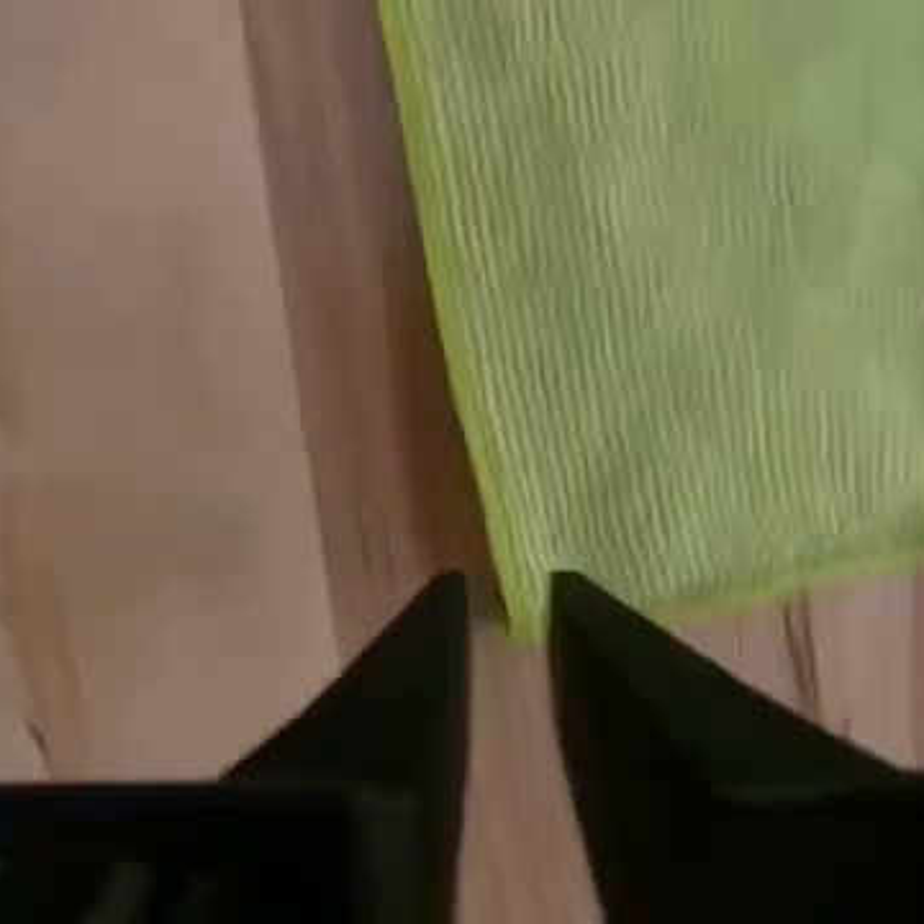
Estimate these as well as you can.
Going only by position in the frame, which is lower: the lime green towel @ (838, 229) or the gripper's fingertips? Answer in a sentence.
The gripper's fingertips are lower in the frame.
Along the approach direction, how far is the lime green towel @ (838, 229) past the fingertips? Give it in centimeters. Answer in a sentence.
The lime green towel @ (838, 229) lies ahead of the gripper tips, along the gripper axis, by 4.2 centimeters.
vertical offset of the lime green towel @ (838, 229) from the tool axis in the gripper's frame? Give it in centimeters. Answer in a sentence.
In the gripper's own frame, the vertical correction needed to align with the lime green towel @ (838, 229) is 4.4 centimeters up.
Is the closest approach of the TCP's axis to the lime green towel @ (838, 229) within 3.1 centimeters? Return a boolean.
false
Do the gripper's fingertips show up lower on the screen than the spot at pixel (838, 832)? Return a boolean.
False.
